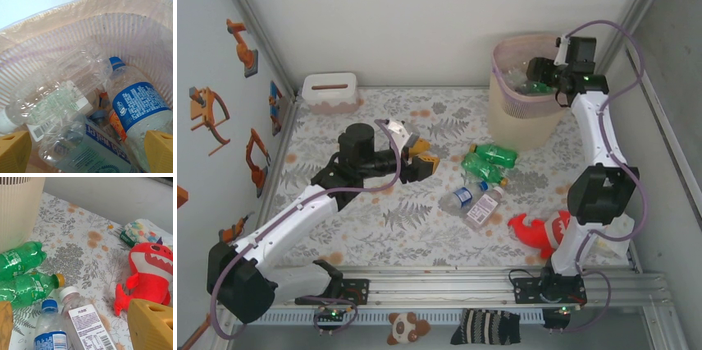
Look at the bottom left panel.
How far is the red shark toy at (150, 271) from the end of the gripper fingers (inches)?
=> 15.8 in
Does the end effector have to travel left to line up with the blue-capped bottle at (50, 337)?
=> yes
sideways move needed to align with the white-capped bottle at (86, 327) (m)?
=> right by 0.032 m
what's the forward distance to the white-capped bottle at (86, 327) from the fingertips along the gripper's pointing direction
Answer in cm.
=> 17.9 cm
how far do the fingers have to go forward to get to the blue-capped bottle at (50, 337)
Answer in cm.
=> 14.4 cm
